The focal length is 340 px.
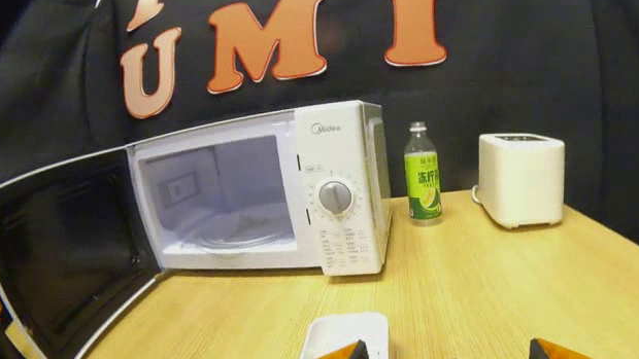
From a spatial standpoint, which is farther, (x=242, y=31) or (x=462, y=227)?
(x=242, y=31)

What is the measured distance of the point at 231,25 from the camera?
33.73 inches

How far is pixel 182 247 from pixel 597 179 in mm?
1042

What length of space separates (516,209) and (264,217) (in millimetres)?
451

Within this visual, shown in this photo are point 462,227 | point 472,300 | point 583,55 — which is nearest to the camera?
point 472,300

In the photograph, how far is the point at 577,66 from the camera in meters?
0.641

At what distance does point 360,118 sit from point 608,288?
1.219 ft

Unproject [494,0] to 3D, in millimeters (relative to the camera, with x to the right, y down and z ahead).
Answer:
(402, -565, 671)

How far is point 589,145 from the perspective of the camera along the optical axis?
675 mm

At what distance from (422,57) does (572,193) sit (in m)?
0.608

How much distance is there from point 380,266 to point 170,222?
400 mm

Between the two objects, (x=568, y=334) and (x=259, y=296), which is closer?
(x=568, y=334)

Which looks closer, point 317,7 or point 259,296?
point 259,296

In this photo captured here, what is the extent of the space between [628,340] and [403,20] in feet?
2.872

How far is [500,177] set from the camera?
467mm

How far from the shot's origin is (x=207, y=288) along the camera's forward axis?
47.6 cm

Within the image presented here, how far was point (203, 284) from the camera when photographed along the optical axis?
0.493m

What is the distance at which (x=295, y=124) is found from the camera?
1.287ft

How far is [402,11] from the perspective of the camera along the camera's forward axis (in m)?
0.745

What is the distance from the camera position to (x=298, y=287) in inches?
17.04

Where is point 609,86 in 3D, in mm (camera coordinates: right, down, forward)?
(748, -323, 604)

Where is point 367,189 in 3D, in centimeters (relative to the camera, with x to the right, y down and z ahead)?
(5.7, 1.4, 38.8)

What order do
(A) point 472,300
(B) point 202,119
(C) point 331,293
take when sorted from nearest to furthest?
1. (A) point 472,300
2. (C) point 331,293
3. (B) point 202,119
